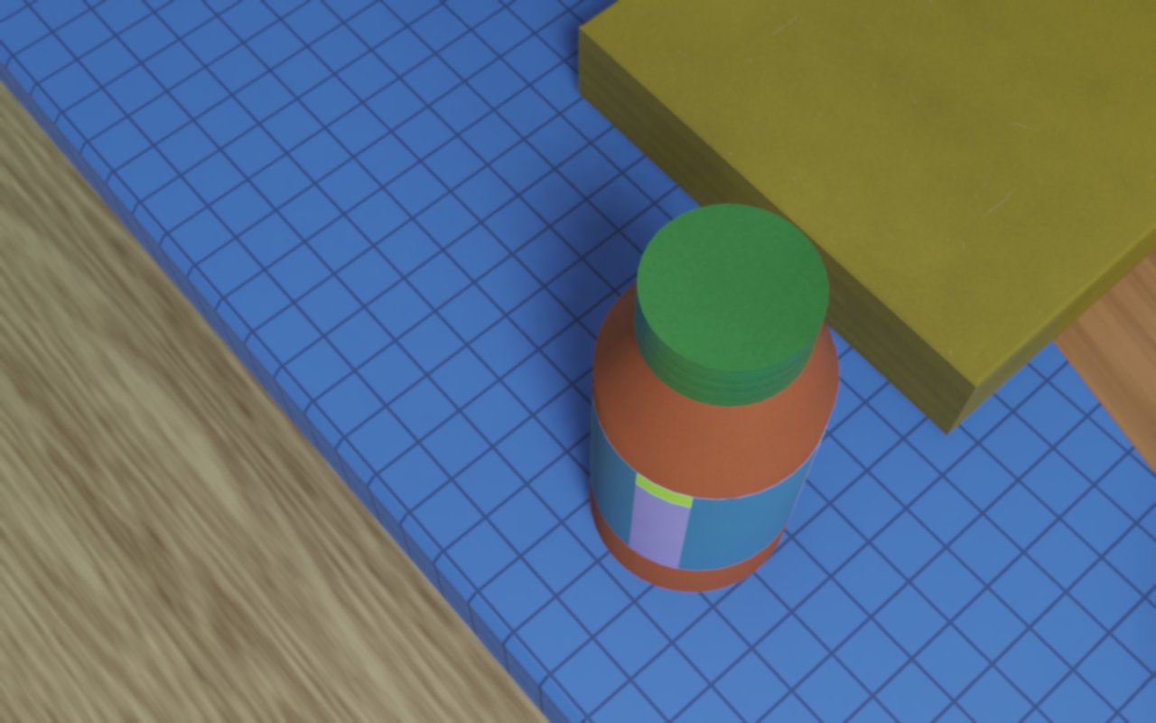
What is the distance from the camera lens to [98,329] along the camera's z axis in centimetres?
122.1

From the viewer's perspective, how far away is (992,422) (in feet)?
1.02

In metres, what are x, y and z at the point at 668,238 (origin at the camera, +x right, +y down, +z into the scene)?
(0.014, -0.020, 0.224)

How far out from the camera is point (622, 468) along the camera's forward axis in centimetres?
25.0

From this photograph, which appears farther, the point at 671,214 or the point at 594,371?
the point at 671,214

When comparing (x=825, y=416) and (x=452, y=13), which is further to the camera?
(x=452, y=13)

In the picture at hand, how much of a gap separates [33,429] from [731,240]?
3.517 feet

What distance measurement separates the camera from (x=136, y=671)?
1.09 m

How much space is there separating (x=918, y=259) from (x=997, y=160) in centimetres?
3.2

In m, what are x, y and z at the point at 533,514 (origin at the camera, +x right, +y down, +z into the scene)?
(-0.010, 0.033, 0.300)

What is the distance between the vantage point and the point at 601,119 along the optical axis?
34.6cm

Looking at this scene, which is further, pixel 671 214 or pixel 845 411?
pixel 671 214

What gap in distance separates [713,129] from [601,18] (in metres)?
0.04

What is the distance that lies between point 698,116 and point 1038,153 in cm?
7.5

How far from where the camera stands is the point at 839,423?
310 millimetres

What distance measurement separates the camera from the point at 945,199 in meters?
0.30

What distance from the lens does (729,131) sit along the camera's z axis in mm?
312
